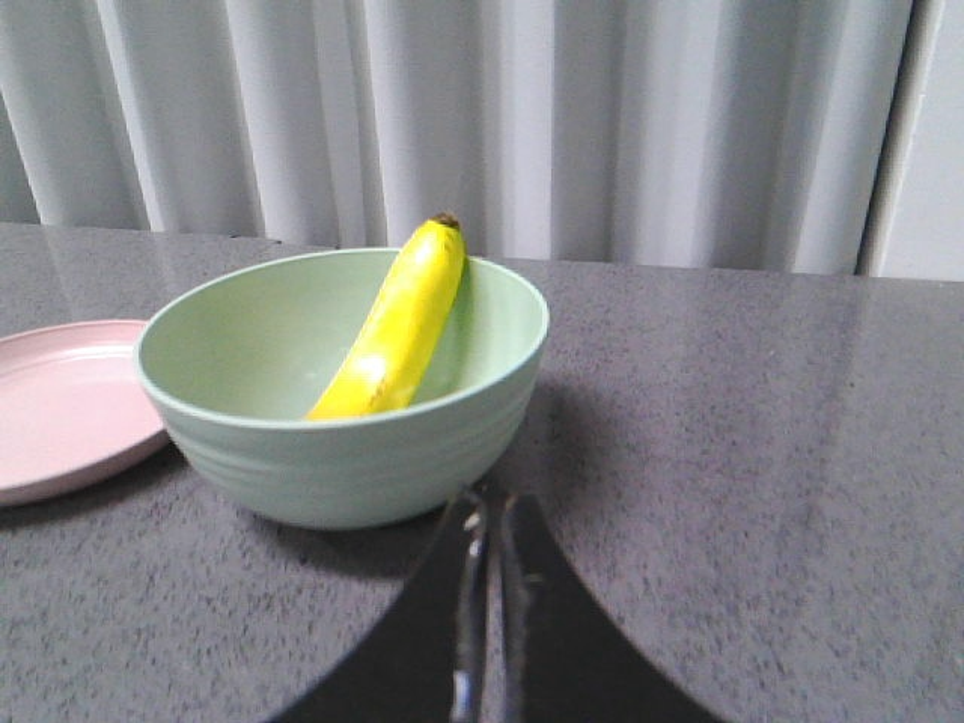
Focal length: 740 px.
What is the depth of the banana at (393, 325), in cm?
40.5
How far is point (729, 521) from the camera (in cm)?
36.0
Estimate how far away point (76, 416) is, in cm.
45.3
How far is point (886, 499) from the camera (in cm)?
37.1
